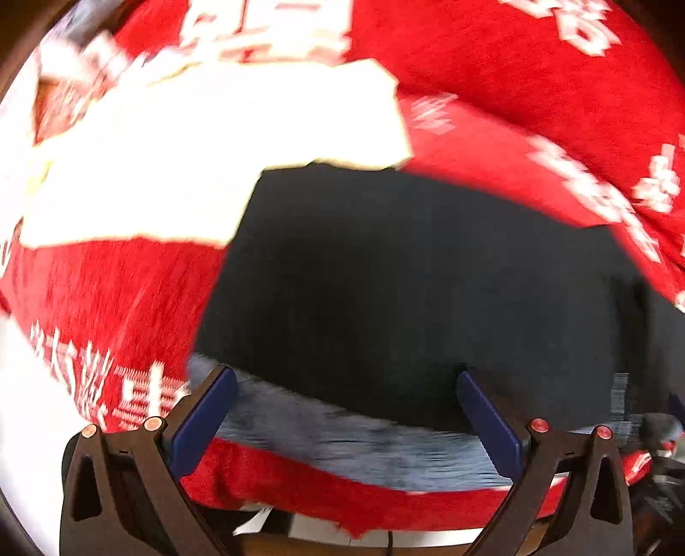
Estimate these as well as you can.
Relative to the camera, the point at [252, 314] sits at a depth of 0.125 metres.
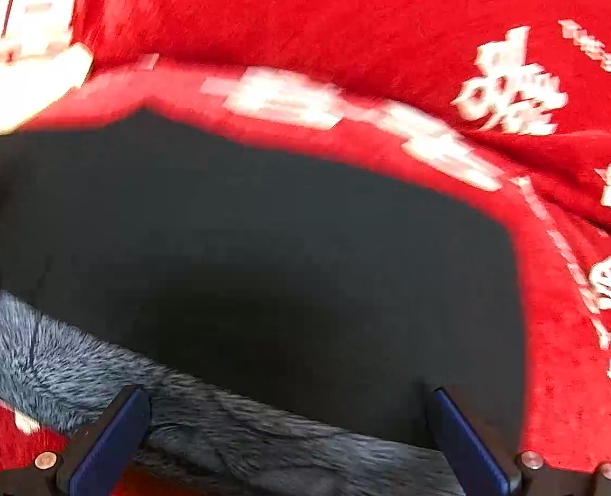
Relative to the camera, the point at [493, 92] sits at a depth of 0.391 metres.
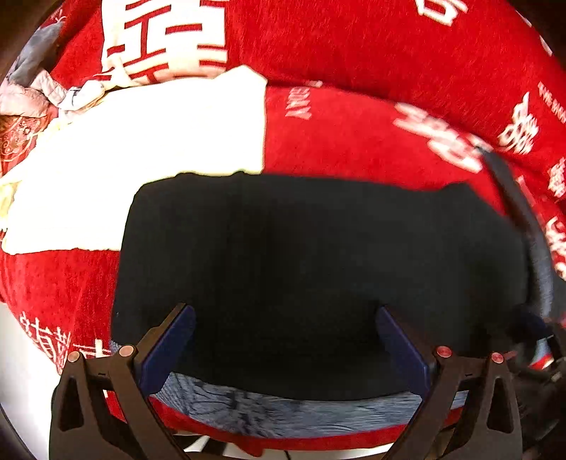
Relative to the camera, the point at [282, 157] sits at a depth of 0.211 metres.
